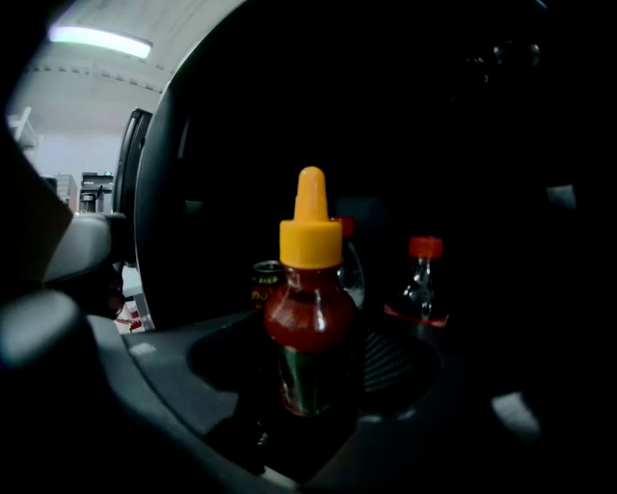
the dark can seen at (268, 283) z-depth:
16.9 cm
distance to the red-capped bottle seen at (422, 281) minus distance to the drink seen at (309, 317):
3.8 cm
the surface at (429, 285) depth estimate:
9.7 cm
the dark can seen at (268, 283)–the drink seen at (309, 317) distance:
11.9 cm
the surface at (296, 319) camera distance:
6.3 cm
est. distance the surface at (335, 286) to the red-capped bottle seen at (422, 281):
8.6 cm
the surface at (314, 277) depth from viewpoint:
6.5 cm
sensor-to-surface at (304, 343) distance:
6.1 cm
